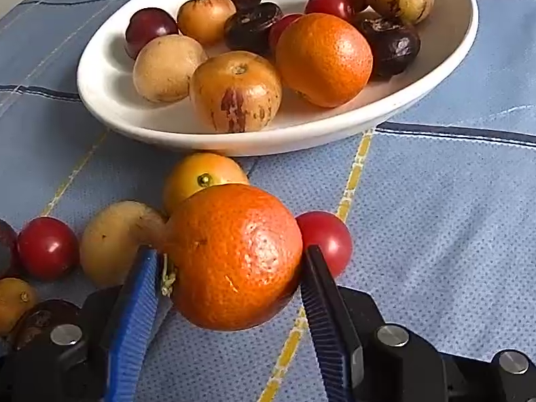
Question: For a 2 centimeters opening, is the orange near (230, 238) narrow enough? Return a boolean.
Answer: false

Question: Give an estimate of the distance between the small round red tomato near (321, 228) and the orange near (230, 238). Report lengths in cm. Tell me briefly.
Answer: My estimate is 4.9 centimeters.

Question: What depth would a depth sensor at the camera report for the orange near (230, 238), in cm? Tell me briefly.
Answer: Depth: 11.0 centimeters.

